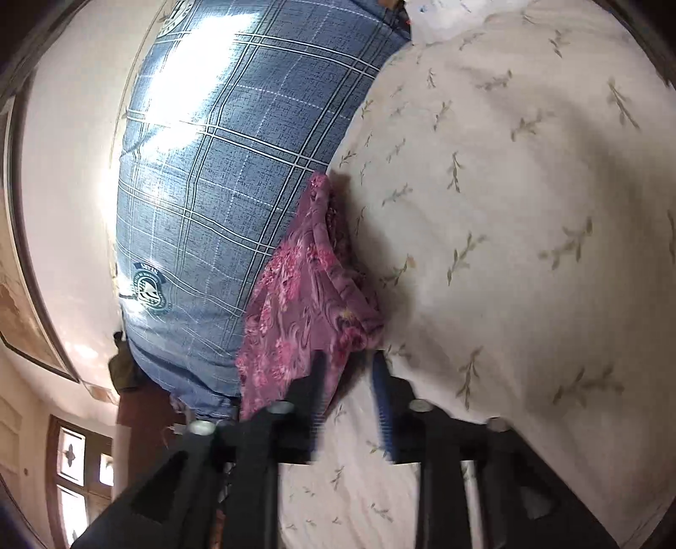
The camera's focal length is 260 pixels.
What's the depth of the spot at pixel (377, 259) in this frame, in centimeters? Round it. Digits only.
18

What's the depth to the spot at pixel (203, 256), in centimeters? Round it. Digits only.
43

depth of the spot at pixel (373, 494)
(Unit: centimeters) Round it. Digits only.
12

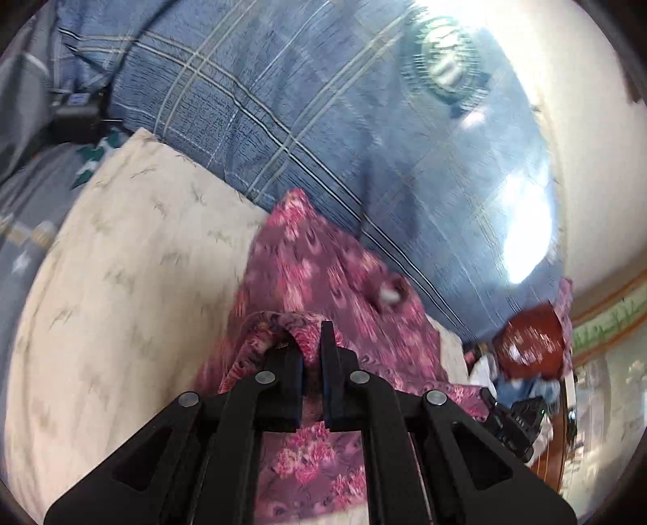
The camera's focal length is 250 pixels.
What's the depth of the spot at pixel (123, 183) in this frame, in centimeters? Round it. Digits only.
16

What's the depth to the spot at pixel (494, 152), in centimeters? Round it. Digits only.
23

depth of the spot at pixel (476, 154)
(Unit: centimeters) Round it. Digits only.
23

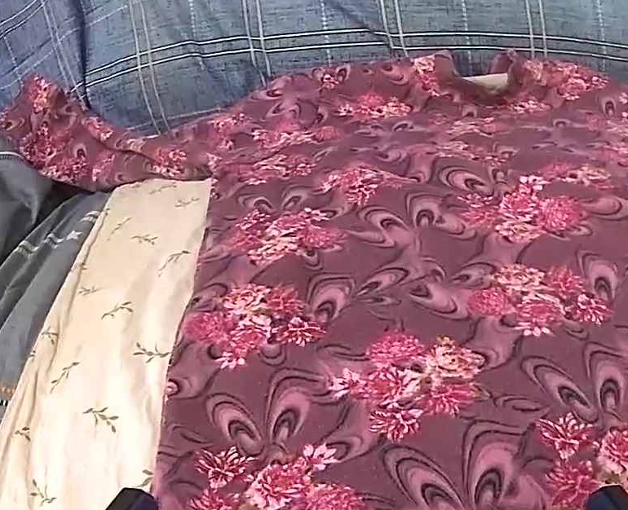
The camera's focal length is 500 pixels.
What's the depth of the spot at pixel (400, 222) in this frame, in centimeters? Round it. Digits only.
29

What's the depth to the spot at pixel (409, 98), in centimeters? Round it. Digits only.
47

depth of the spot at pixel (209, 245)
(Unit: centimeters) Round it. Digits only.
32

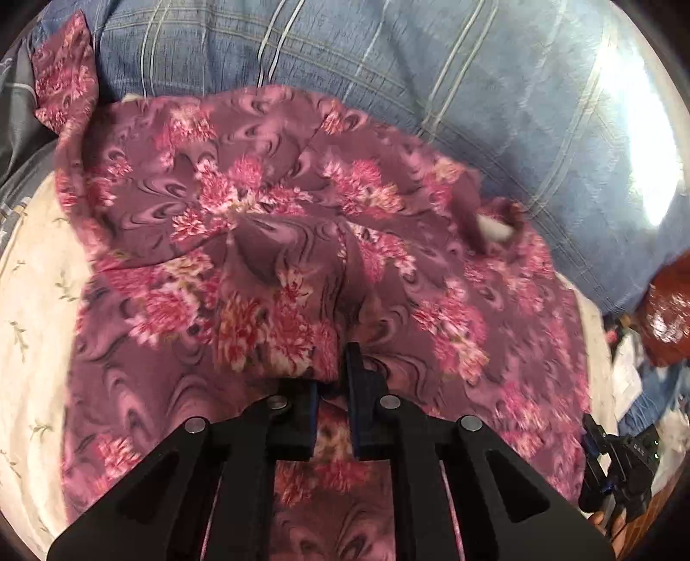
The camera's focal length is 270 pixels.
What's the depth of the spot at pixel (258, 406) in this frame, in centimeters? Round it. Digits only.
7

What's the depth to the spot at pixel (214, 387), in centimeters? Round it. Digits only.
9

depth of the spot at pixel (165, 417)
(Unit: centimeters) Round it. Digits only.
8

